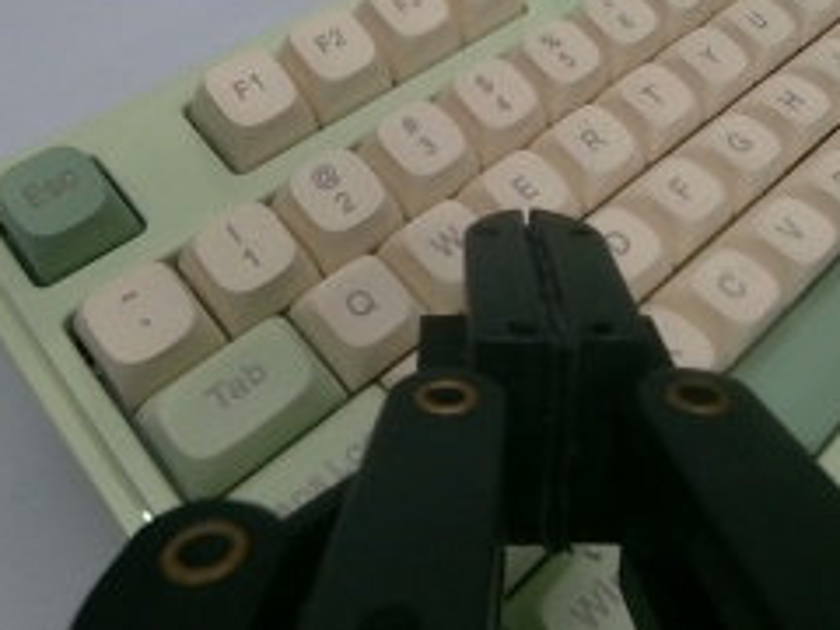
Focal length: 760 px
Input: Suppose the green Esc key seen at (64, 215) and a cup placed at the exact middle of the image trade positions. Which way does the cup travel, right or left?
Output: left
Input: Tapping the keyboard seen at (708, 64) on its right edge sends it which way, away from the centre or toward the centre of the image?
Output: toward the centre
